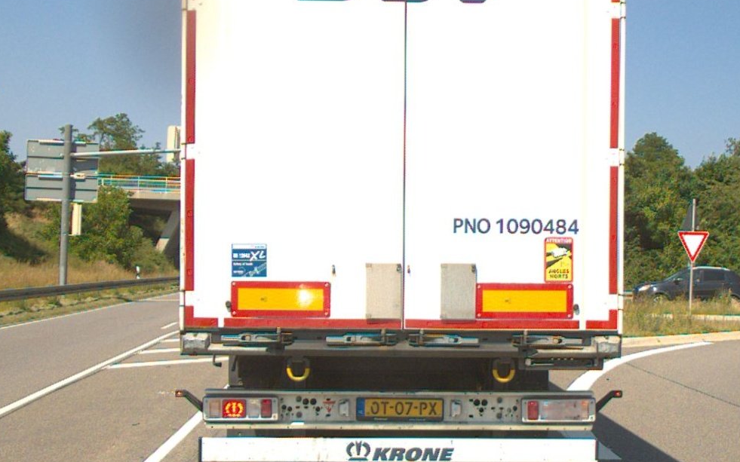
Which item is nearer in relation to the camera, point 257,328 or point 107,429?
point 257,328

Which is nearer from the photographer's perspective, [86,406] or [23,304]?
[86,406]

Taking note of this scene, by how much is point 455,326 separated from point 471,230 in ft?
1.91

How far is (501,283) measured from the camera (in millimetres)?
7300

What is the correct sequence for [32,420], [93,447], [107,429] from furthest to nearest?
[32,420] > [107,429] > [93,447]

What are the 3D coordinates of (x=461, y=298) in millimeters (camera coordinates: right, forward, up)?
(550, 7300, -385)

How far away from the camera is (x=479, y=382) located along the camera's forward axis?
946cm

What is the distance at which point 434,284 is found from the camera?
291 inches

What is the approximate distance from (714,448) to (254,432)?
13.9ft

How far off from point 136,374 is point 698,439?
8516 mm

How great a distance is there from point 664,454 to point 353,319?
4.41 meters

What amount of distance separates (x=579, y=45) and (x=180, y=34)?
2397 millimetres

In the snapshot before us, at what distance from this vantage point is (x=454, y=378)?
33.4 ft

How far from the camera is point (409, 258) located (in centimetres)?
737

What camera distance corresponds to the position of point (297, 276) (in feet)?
23.9

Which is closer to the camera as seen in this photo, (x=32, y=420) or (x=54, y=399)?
(x=32, y=420)

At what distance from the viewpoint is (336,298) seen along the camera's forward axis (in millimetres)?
7055

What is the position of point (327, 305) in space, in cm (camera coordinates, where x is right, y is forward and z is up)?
(-24, 695, -41)

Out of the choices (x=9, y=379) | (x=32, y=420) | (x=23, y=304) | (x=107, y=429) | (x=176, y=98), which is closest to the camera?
(x=176, y=98)

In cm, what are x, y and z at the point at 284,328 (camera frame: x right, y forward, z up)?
(-49, 705, -54)

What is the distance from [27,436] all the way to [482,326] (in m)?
5.63

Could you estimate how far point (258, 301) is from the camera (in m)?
6.92

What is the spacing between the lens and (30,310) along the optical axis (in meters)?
35.4
